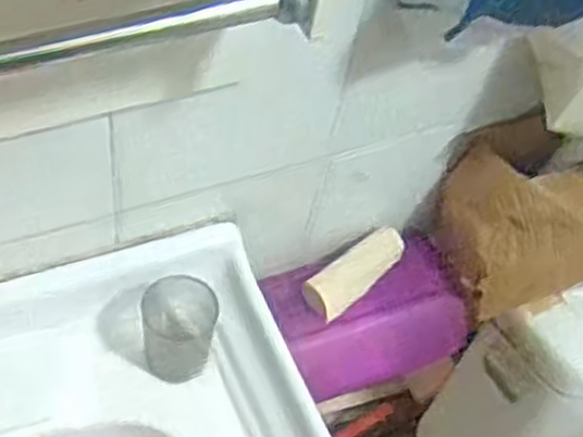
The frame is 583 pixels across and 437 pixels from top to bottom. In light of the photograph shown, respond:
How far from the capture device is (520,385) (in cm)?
104.6

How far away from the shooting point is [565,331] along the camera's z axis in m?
0.995

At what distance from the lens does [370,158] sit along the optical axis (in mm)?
828

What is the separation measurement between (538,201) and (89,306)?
1.472ft

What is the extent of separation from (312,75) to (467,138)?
0.665ft

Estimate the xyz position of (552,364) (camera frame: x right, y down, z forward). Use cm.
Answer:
(30.6, 17.3, 102.4)

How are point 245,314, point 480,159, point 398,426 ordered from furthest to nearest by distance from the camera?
point 398,426 → point 480,159 → point 245,314

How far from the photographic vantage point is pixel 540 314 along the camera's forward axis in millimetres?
974

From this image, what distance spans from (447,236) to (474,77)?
192 mm

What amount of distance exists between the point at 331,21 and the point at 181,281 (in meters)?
0.259

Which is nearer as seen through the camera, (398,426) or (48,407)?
(48,407)

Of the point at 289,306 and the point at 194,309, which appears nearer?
the point at 194,309

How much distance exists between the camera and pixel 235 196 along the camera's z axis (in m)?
0.811

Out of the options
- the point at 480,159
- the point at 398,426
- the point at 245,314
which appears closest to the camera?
the point at 245,314

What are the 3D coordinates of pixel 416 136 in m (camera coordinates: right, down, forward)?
(0.117, -0.077, 0.823)

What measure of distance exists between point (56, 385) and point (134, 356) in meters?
0.076

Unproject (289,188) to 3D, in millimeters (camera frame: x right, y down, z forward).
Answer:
(-2, -28, 822)

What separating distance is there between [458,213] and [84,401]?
419mm

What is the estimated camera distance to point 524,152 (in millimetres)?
839

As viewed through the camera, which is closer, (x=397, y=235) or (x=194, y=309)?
(x=194, y=309)

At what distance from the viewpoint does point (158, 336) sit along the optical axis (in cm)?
76.0

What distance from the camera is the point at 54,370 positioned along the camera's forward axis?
0.761 metres

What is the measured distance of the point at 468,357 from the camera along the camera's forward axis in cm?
116.4
